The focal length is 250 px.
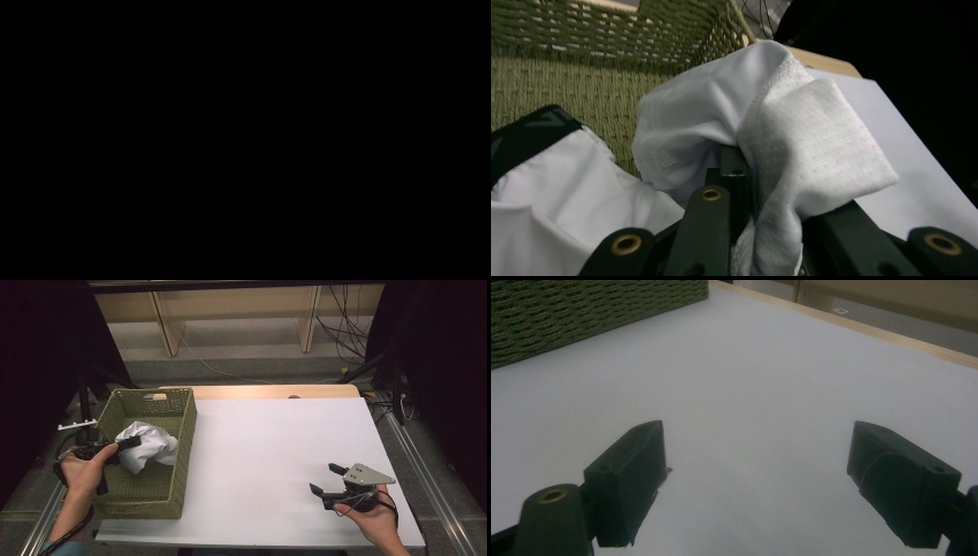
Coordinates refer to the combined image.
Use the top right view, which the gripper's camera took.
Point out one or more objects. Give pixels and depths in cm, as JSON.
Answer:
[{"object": "white cloth", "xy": [789, 133], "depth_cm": 7.4}]

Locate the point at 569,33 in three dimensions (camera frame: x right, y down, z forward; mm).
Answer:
(-171, -108, 256)

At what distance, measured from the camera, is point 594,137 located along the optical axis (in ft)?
0.75

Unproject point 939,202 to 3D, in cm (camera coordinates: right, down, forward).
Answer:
(42.3, 13.3, 51.0)

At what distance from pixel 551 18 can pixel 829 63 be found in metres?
0.65

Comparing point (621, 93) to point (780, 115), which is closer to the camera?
point (780, 115)

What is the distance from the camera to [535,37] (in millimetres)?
245

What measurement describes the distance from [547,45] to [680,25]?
141 mm

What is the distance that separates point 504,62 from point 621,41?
0.11 metres

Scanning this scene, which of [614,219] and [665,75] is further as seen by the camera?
[665,75]

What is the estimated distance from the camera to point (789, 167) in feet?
0.23

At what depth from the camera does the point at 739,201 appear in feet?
0.27

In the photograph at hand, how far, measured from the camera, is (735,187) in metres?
0.08

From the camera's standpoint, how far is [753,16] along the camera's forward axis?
7.199 feet

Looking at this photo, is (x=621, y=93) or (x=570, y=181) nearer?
(x=570, y=181)

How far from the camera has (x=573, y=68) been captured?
0.26 meters

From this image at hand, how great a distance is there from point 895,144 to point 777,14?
5.886 feet

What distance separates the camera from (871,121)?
1.910 feet
